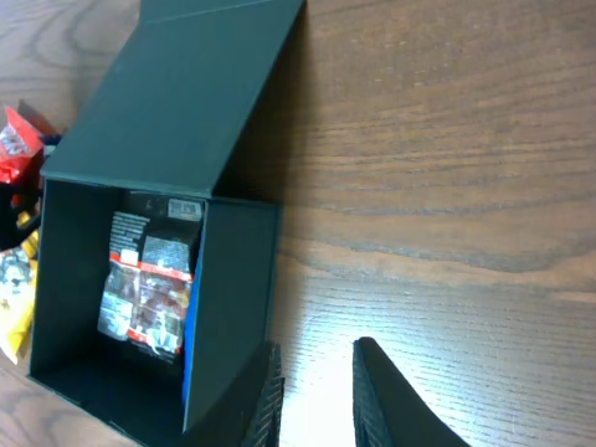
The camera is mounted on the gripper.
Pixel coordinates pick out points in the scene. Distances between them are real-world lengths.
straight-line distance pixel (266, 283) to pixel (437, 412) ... 0.150 meters.
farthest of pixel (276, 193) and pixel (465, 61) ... Pixel (276, 193).
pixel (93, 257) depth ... 0.397 meters.
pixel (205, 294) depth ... 0.262 meters.
